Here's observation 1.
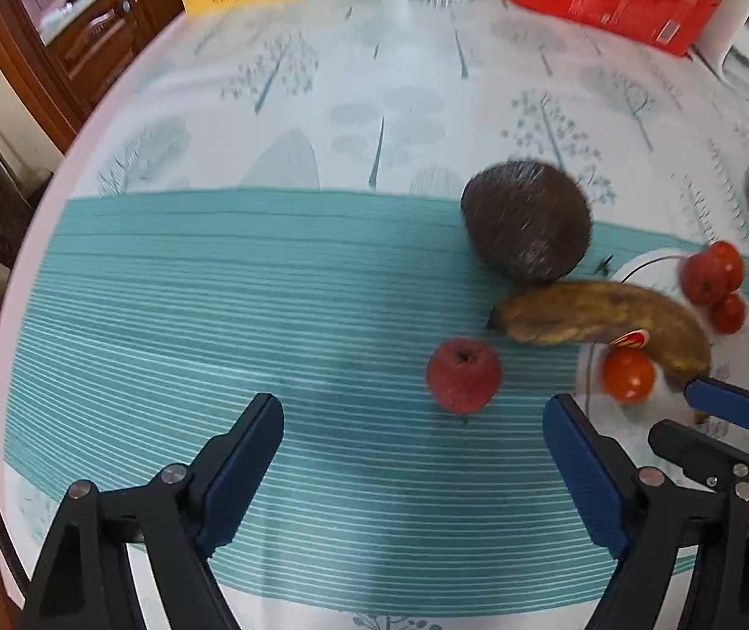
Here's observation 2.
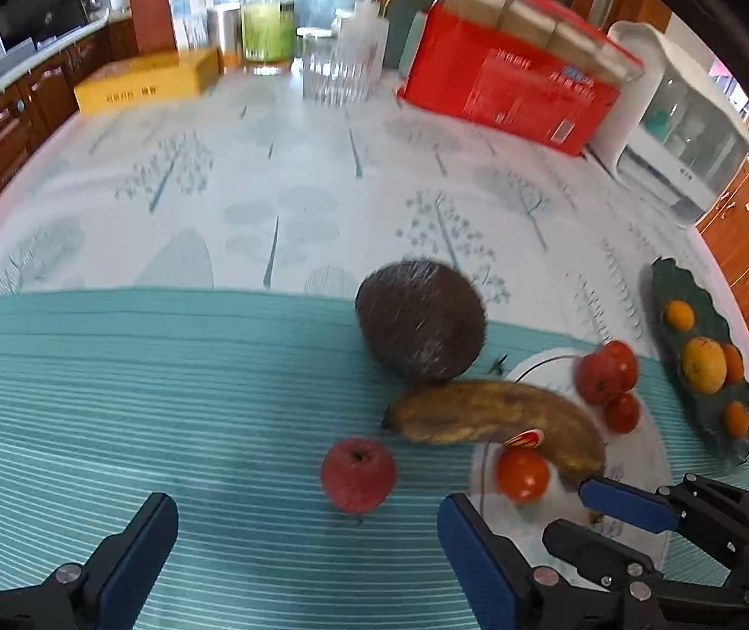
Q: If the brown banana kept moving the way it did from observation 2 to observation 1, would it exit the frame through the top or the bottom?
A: the top
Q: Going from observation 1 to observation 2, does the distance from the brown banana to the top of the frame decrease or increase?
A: increase
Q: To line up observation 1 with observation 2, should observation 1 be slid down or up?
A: down
